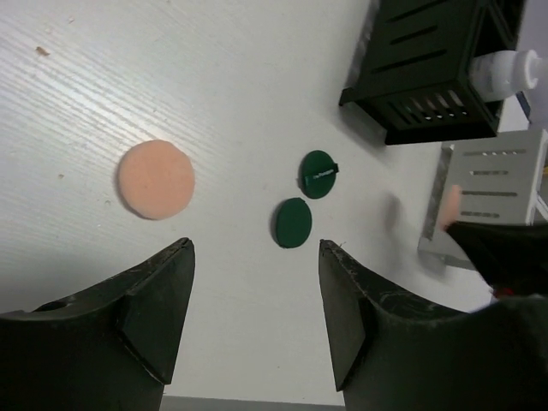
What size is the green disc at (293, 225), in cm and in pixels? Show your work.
Real size ≈ 5.1 cm
Endpoints: (293, 199), (293, 247)
Size in the image = 247 − 199 = 48 px
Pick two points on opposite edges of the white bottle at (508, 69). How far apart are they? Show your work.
Real size ≈ 3.9 cm
Endpoints: (504, 51), (515, 93)
Size in the image = √((515 − 504)² + (93 − 51)²) = 43 px
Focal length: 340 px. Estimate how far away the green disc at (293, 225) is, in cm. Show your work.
Distance from the camera = focal length × real size / size in the image = 340 × 5.1 / 48 = 36.1 cm
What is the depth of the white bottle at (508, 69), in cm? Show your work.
Distance from the camera = focal length × real size / size in the image = 340 × 3.9 / 43 = 30.8 cm
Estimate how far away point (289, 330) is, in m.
0.361
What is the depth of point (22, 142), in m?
0.210
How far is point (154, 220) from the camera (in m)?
0.265
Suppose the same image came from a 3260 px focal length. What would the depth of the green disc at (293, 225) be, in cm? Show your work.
Distance from the camera = focal length × real size / size in the image = 3260 × 5.1 / 48 = 346.4 cm
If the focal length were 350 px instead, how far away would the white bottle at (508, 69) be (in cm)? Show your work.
Distance from the camera = focal length × real size / size in the image = 350 × 3.9 / 43 = 31.7 cm
